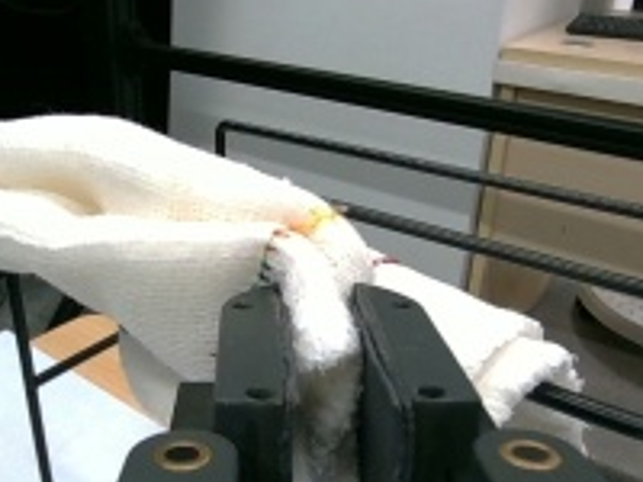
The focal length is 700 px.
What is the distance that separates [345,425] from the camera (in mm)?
93

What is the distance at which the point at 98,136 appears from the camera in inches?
5.80

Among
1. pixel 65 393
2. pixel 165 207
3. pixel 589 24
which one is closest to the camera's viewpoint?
pixel 165 207

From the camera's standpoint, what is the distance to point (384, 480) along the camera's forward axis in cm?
8.1

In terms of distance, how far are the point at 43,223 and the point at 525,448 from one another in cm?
10.9

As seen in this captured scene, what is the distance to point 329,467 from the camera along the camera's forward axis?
0.09 meters

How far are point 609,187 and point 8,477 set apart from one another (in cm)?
116.0

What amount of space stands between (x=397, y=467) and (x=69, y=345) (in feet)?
1.93

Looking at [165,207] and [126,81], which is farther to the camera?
[126,81]

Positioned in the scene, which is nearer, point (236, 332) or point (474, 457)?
point (474, 457)

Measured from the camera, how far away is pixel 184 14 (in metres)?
1.66

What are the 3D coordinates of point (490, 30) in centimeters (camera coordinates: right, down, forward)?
(29.1, -36.6, 129.1)

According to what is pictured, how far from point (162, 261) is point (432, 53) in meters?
1.30

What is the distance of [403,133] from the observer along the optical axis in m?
1.46

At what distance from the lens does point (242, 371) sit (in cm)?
8.2

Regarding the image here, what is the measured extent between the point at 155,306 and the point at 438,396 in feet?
0.23

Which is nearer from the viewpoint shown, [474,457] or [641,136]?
[474,457]

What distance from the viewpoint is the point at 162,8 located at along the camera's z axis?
61.77 inches

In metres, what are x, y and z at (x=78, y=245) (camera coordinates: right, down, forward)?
(-0.048, 0.001, 0.136)

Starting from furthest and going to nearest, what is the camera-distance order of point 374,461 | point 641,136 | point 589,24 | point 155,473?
point 589,24
point 641,136
point 374,461
point 155,473

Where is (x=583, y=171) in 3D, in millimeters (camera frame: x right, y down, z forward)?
(472, -122, 1336)

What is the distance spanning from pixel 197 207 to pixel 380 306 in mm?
49

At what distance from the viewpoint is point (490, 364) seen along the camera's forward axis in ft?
0.36
